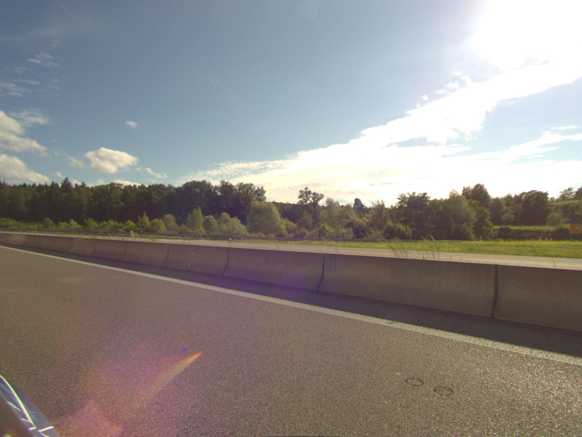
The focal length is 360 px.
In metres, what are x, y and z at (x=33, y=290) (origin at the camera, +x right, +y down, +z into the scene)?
(-6.18, 1.68, 8.97)

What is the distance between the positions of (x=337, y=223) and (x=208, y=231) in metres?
24.3

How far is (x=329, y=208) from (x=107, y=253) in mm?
55351

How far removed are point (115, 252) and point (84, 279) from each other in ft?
16.8

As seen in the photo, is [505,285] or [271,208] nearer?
[505,285]

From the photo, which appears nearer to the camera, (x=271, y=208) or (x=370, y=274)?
(x=370, y=274)

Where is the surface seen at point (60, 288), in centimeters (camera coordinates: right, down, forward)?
(-565, 167, 916)

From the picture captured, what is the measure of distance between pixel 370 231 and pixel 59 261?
4776cm

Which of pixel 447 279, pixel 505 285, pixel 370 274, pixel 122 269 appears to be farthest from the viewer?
pixel 122 269

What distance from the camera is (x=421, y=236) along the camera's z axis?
5314 cm

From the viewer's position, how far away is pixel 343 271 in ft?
24.8

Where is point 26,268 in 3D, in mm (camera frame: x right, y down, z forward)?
(-9841, 1804, 13908)

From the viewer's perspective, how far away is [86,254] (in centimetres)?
1818

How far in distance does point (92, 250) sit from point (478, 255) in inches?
867

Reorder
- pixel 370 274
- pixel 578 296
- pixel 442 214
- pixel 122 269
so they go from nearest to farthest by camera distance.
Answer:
pixel 578 296, pixel 370 274, pixel 122 269, pixel 442 214

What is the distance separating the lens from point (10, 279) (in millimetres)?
10765

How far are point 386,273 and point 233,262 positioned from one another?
4.76 meters

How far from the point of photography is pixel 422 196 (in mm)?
62338

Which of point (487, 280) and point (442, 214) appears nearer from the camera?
point (487, 280)

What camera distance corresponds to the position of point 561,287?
499 centimetres

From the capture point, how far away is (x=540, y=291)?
17.0 ft

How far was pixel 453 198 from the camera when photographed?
62.7 metres

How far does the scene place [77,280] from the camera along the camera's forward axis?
1047cm
